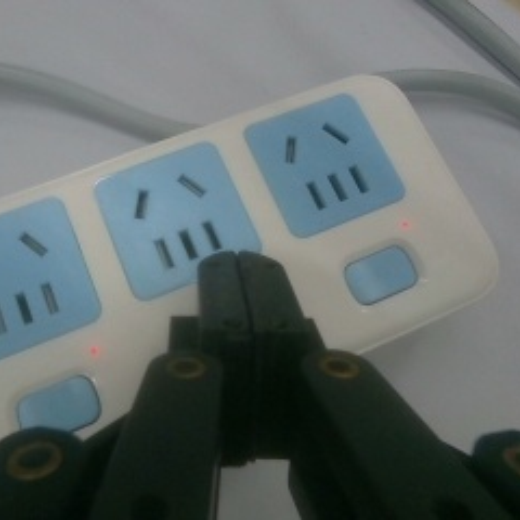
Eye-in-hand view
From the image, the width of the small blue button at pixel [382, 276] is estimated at 1 centimeter.
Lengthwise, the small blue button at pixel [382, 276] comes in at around 2 centimeters.
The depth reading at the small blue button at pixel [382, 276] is 12 centimeters.
